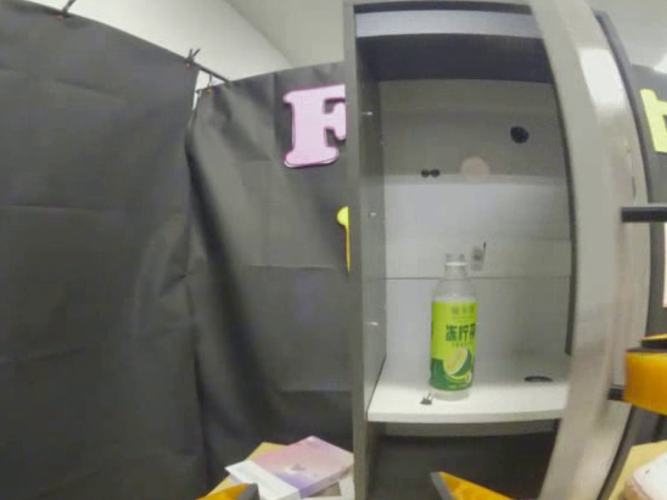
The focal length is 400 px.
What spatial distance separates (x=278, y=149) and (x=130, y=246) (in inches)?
21.98

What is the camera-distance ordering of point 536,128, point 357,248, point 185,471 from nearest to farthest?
point 357,248 < point 536,128 < point 185,471

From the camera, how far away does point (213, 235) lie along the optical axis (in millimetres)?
1146

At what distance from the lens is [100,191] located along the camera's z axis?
910mm

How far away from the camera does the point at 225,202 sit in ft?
3.799

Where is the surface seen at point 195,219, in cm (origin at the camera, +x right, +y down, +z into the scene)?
(-43.4, -11.3, 117.1)

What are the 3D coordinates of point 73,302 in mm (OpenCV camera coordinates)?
(-655, 136, 817)

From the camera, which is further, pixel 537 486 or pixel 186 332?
pixel 186 332

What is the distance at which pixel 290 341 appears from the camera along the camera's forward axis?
1.093m

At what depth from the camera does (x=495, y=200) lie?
0.712m

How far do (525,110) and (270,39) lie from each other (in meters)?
2.385

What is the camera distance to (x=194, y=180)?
1.196m

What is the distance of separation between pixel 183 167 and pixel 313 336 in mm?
745

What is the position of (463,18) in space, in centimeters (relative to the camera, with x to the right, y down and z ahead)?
(18.4, -38.6, 45.0)

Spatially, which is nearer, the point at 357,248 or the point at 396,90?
the point at 357,248

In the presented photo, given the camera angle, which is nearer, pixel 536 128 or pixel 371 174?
pixel 371 174

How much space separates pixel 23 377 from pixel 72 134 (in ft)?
2.318

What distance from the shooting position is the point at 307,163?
116.5 centimetres

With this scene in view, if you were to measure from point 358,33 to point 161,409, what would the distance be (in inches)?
45.18

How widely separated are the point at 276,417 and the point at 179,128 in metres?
1.121

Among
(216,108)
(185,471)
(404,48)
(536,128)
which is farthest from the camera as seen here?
(216,108)

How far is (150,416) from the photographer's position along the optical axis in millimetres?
942

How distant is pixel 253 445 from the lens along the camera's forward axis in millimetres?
1101
